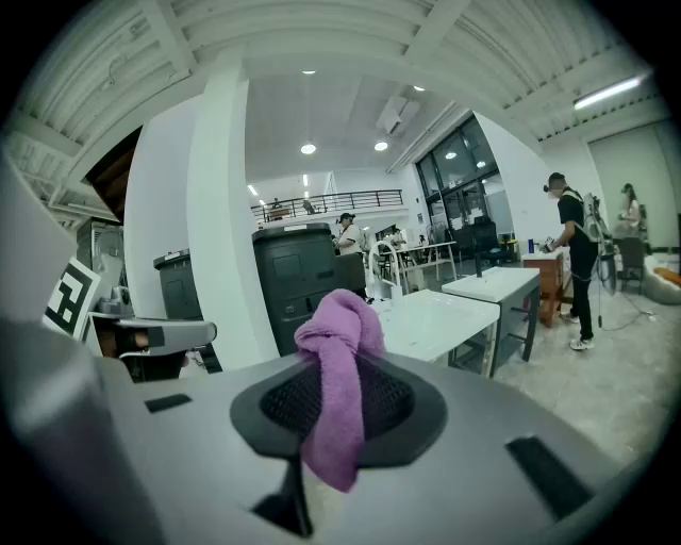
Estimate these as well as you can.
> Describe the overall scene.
A fisheye view shows a large, bright indoor workspace with white walls, a pale ceiling and a railed upper level. Several people are standing around the room near tables and equipment. In the foreground, a knotted purple cloth hangs in front of a grey surface with a black mesh-like part.
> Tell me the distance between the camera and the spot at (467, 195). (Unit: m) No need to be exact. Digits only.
3.6
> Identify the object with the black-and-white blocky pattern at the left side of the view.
It is a printed square marker that looks like a fiducial tag.
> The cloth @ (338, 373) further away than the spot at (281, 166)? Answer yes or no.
no
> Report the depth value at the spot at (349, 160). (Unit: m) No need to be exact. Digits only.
5.0
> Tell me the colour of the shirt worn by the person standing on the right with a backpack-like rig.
The shirt is black.
